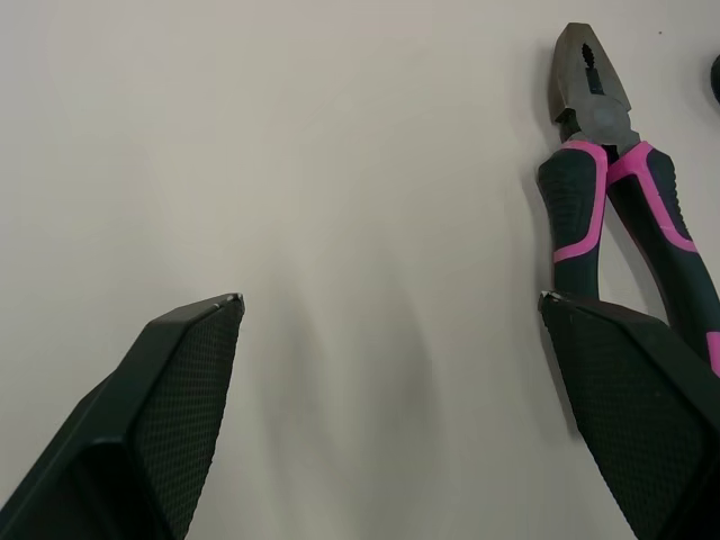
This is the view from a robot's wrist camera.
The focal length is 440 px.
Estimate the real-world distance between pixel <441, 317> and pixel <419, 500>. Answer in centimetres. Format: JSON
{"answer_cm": 5.6}

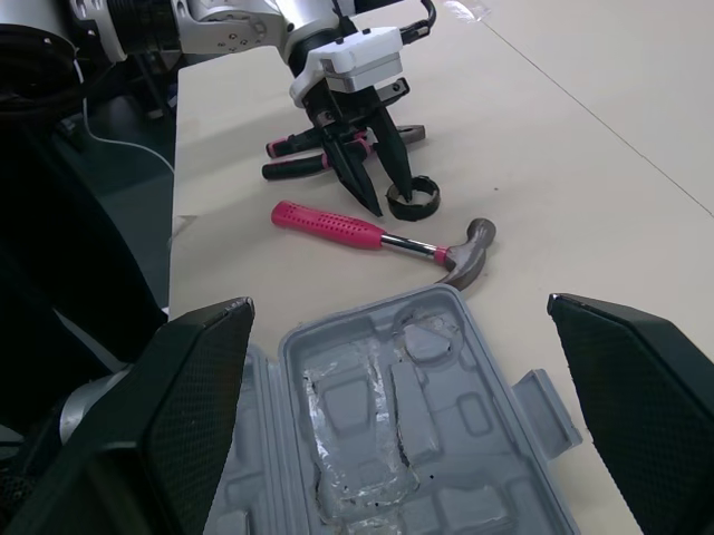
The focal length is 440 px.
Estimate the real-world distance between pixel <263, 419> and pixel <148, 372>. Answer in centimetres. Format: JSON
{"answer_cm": 20.7}

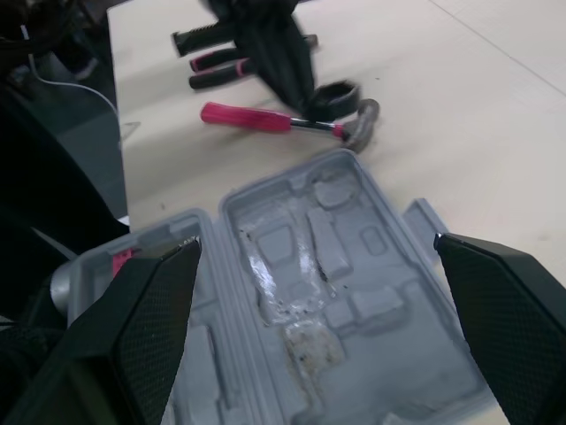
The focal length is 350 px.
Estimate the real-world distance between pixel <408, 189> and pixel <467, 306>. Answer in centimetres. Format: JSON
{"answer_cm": 20.5}

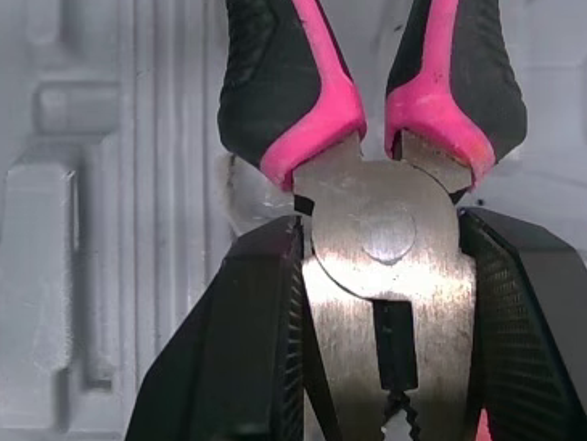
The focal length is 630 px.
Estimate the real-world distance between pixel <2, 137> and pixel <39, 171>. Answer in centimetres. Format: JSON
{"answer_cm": 1.8}

